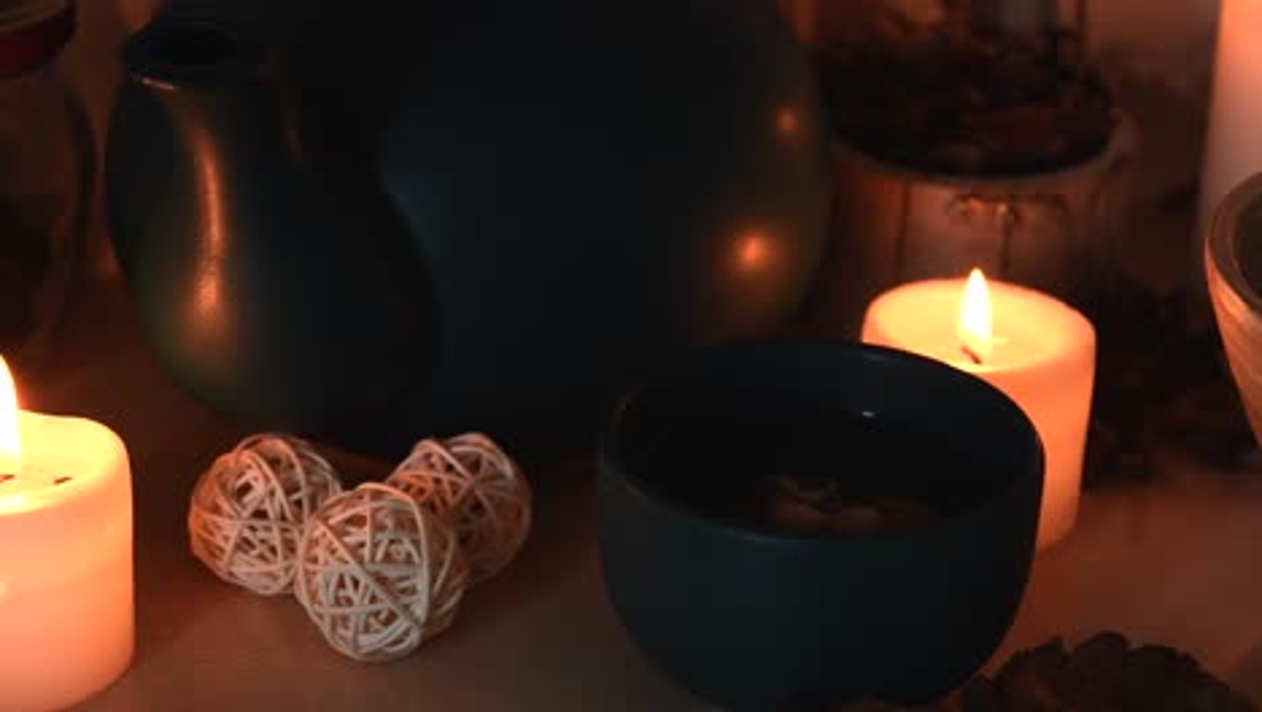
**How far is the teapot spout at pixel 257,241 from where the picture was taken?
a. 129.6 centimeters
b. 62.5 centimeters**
b. 62.5 centimeters

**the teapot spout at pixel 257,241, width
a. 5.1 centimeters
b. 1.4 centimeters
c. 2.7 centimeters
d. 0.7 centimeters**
a. 5.1 centimeters

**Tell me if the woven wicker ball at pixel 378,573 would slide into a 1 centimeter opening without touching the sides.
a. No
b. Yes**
a. No

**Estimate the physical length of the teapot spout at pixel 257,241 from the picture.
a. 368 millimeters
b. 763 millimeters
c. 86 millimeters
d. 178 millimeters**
c. 86 millimeters

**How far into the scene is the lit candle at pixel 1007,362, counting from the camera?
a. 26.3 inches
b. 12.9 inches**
a. 26.3 inches

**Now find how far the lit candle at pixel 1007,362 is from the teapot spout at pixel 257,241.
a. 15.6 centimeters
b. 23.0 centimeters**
a. 15.6 centimeters

